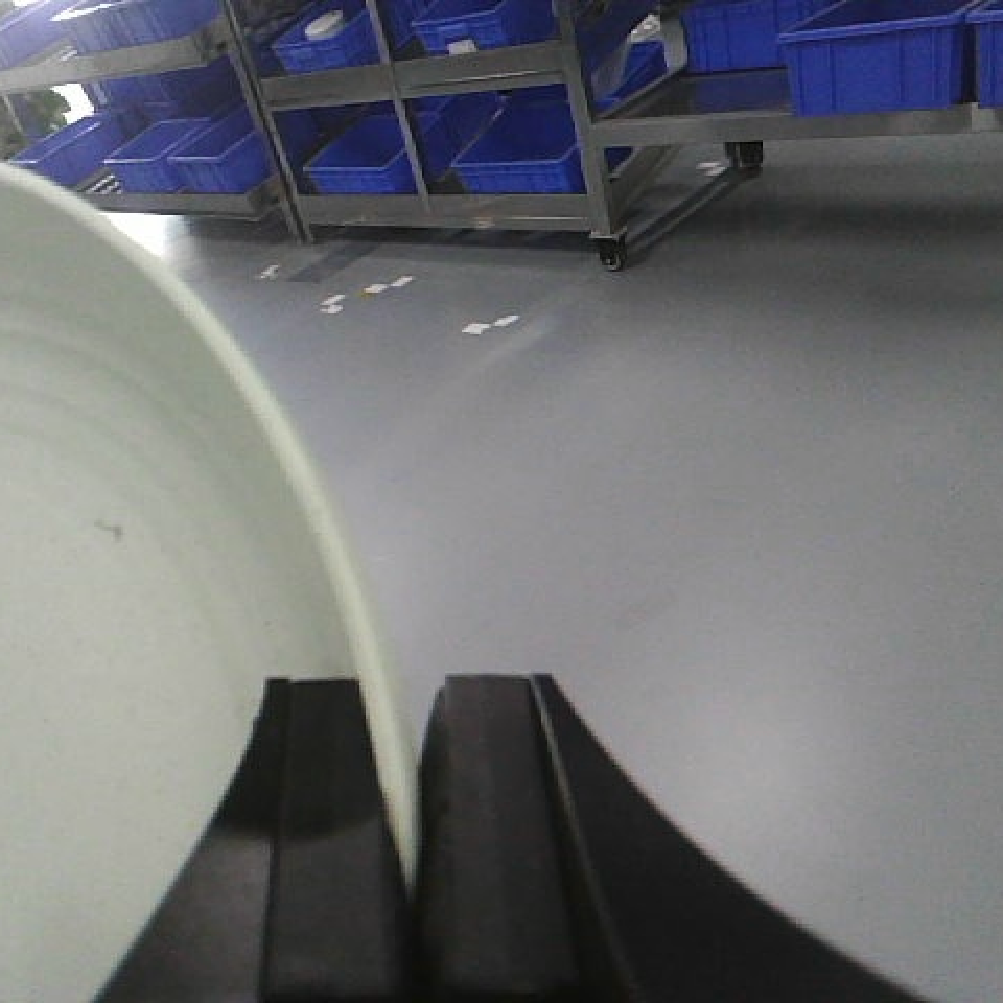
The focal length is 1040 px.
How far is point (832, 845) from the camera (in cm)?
119.6
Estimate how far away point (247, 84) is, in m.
3.408
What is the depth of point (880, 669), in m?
1.388
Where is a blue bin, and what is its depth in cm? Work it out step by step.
Position in the image: (868, 53)
Endpoints: (786, 57), (966, 57)
Span in pixels = 966 - 786 = 180 px
Real span ≈ 34.3 cm
Depth = focal length * real span / span in pixels = 1040 * 34.3 / 180 = 198.2 cm
